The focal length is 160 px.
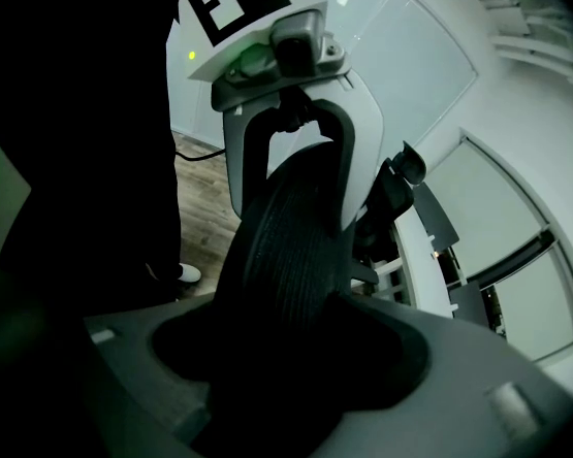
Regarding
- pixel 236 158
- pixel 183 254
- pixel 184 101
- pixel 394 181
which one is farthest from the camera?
pixel 184 101

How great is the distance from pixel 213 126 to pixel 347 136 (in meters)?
1.958

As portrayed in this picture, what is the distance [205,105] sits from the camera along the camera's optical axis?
49.80 inches

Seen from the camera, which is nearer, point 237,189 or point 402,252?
point 237,189

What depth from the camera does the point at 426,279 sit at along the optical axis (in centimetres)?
79.5

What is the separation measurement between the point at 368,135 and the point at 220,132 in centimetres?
194.0

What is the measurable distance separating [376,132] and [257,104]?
0.260 ft

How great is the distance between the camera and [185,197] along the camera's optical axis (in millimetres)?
1241

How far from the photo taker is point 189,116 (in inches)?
53.65

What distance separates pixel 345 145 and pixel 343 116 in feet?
0.060

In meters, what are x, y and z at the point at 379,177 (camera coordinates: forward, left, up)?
(1.052, -0.719, 0.384)

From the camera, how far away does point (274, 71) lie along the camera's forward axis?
6.4cm

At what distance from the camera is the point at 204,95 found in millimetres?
1174

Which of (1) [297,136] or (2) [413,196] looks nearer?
(2) [413,196]

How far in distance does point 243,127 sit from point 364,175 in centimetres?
9.1

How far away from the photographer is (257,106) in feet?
0.282

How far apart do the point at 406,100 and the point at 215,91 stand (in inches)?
74.22

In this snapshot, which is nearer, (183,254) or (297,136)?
(183,254)

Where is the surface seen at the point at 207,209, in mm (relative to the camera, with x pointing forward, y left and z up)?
(1283, 706, 161)

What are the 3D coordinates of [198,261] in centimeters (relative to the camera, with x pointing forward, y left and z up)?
(106.5, 65.0, -25.0)

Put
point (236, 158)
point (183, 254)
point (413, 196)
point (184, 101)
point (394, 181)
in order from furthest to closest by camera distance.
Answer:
point (184, 101), point (183, 254), point (394, 181), point (413, 196), point (236, 158)

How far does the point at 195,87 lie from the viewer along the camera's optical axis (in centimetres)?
109.5

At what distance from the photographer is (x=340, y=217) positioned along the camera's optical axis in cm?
10.4
